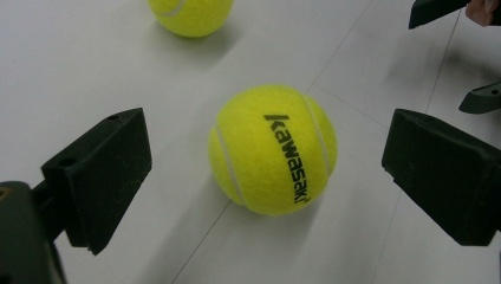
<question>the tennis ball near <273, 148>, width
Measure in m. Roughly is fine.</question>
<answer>0.06m</answer>
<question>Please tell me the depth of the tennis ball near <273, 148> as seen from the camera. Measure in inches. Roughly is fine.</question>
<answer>4in</answer>
